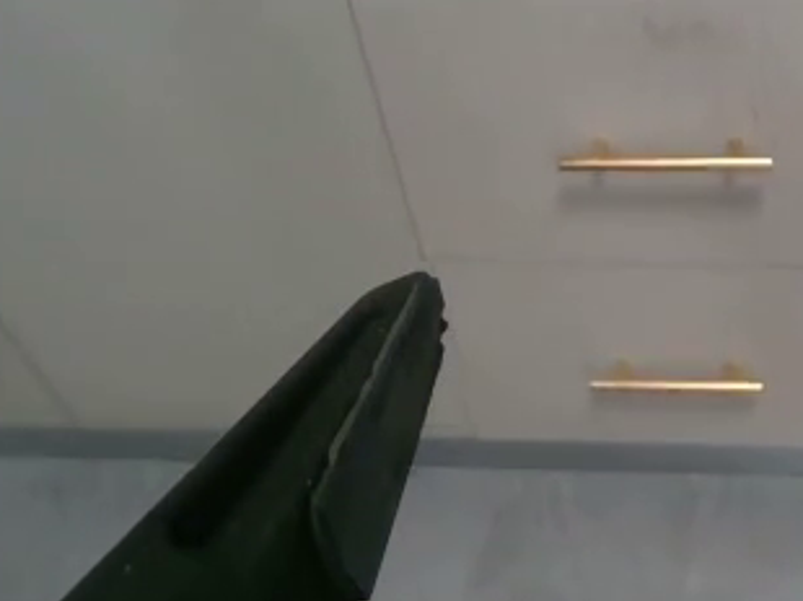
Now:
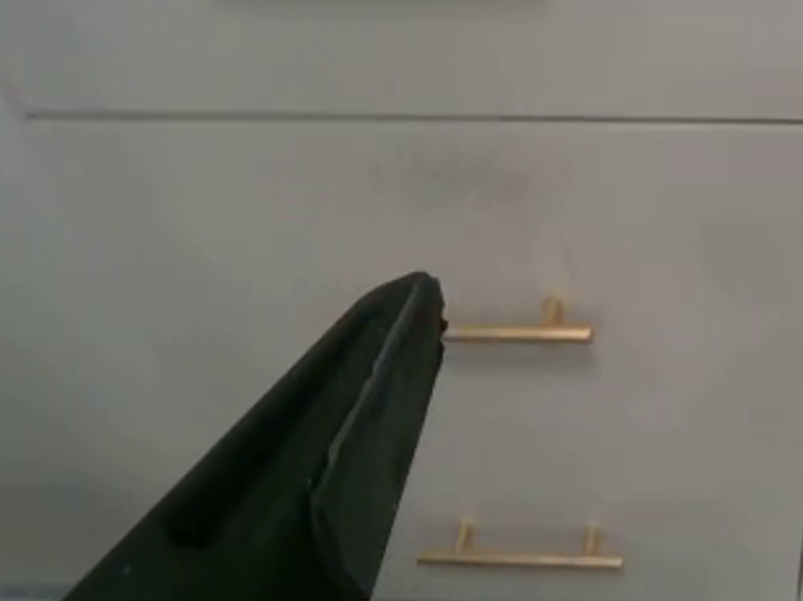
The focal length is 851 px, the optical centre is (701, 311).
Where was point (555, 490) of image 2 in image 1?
[707, 328]
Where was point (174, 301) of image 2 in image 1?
[436, 153]
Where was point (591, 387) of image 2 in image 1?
[752, 224]
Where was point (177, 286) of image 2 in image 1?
[442, 138]
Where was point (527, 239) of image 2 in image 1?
[724, 88]
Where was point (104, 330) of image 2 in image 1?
[373, 182]
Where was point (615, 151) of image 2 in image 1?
out of view
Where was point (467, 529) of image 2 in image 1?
[628, 370]
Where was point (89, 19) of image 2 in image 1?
out of view
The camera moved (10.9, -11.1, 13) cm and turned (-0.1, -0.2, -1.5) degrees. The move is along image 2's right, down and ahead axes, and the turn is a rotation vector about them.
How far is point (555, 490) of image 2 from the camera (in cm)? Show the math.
Match in image 1: (707, 328)
Lens distortion: small
With the camera's turn undone = (707, 328) rotated by (0.1, 0.2, 1.5) degrees = (710, 327)
Disparity in y = 327 - 490 = -163 px
Pixels from centre = 327 - 311 = 16 px
Depth = (focal length * move down - pixels from centre * move ahead) / disparity = (851 * (-11.1) - 16 * 13) / (-163) = (-9446.1 - 208) / (-163) = -9654.1 / (-163) = 59.2 cm
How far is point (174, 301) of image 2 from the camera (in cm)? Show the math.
Match in image 1: (436, 153)
Lens distortion: small
With the camera's turn undone = (436, 153) rotated by (0.1, 0.2, 1.5) degrees = (443, 145)
Disparity in x = 443 - 174 = 269 px
Pixels from centre = 443 - 701 = -258 px
Depth = (focal length * move right - pixels from centre * move ahead) / disparity = (851 * 10.9 - (-258) * 13) / 269 = (9275.9 - (-3354)) / 269 = 12629.9 / 269 = 47.0 cm
